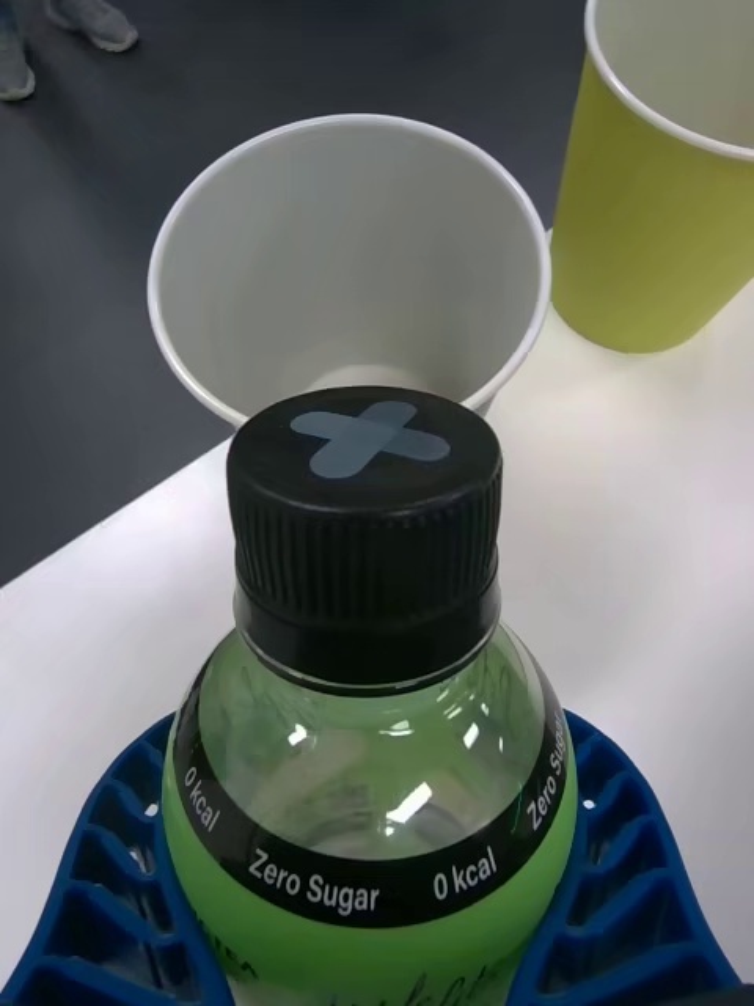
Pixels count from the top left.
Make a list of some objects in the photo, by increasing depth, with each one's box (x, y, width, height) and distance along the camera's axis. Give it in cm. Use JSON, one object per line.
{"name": "yellow-green paper cup", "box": [551, 0, 203, 352], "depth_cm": 40.6}
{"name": "white paper cup", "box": [148, 115, 403, 309], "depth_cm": 43.0}

